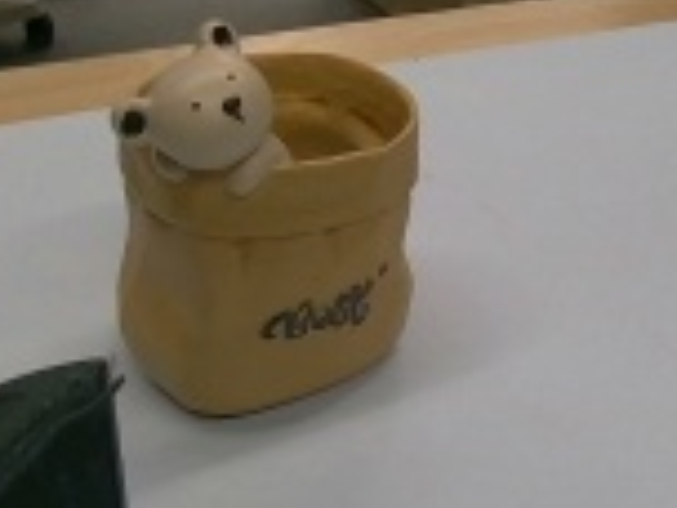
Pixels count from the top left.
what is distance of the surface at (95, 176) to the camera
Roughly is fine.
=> 38 centimeters
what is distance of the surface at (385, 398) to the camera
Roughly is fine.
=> 28 centimeters
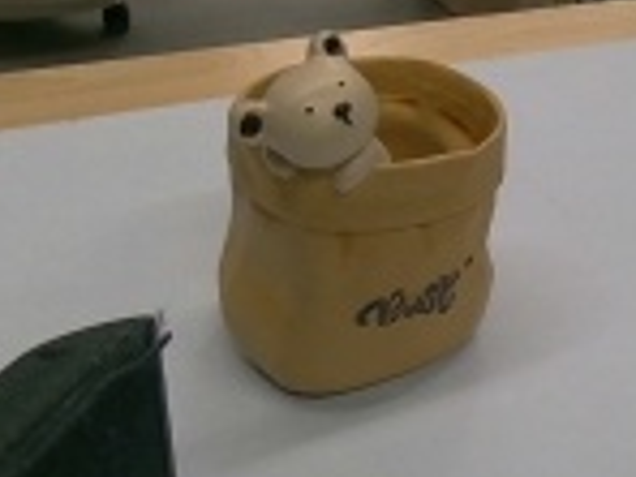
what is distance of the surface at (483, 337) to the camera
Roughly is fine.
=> 30 centimeters
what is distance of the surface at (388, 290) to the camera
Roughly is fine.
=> 26 centimeters
